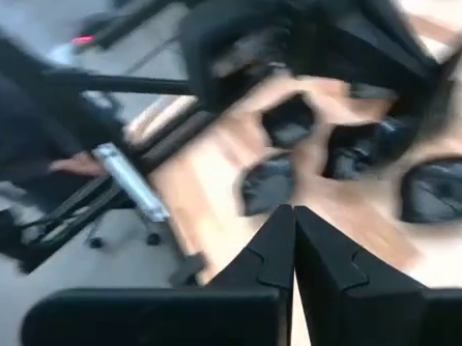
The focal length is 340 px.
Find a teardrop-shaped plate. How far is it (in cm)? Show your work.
Position in the image: (268, 178)
Endpoints: (240, 191), (295, 177)
Size in the image = sqrt((295 - 240)**2 + (191 - 177)**2) = 57 px
Real size ~ 8.2 cm
Distance = focal length * real size / size in the image = 340 * 8.2 / 57 = 48.9 cm
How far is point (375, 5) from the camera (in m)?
0.181
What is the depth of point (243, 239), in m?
0.476
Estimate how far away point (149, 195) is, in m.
0.556
